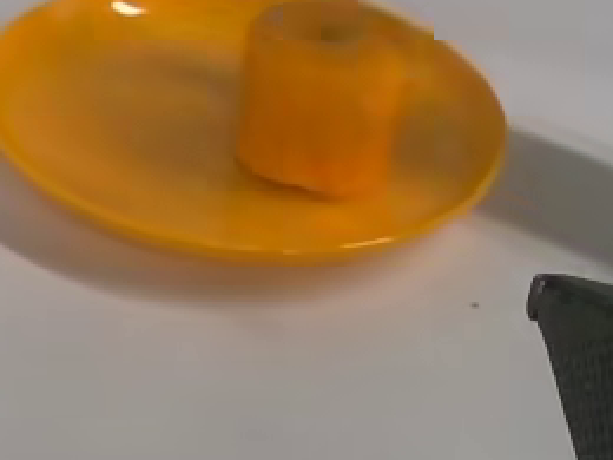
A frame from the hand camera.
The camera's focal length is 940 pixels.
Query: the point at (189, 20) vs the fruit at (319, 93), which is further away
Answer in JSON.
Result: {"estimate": "point at (189, 20)"}
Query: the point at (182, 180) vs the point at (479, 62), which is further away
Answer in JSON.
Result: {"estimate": "point at (479, 62)"}
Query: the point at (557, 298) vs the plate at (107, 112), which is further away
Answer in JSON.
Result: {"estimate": "plate at (107, 112)"}
